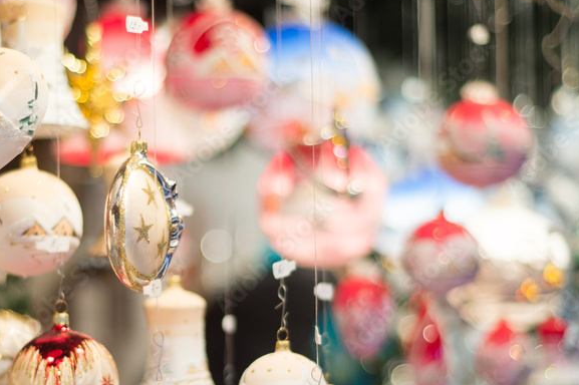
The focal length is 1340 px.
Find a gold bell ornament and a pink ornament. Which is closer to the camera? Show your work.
Gold bell ornament: pixel (179, 355), depth: about 95.3 cm
Pink ornament: pixel (321, 204), depth: about 110.3 cm
Depths: 95.3 < 110.3
Answer: gold bell ornament
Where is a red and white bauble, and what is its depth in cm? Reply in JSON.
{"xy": [63, 382], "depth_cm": 82.2}
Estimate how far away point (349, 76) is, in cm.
116.1
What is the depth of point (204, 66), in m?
1.01
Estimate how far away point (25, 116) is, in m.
0.78
